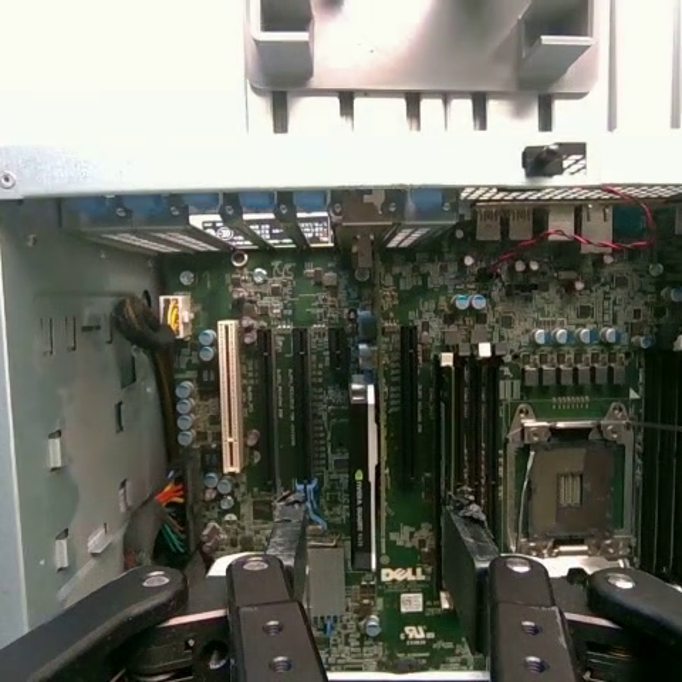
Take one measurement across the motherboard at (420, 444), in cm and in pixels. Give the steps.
Physical span ≈ 26.8 cm
Opposite edges: (186, 474), (644, 416)
Span in pixels = √((644 - 186)² + (474 - 416)²) = 462 px
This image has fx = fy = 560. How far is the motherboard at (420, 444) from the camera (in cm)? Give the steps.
Depth = focal length · physical span / span in pixels = 560 · 26.8 / 462 = 32.5 cm
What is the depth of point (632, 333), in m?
0.325
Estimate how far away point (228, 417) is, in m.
0.313
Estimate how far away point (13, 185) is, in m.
0.168
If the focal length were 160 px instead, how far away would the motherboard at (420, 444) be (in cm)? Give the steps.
Depth = focal length · physical span / span in pixels = 160 · 26.8 / 462 = 9.3 cm
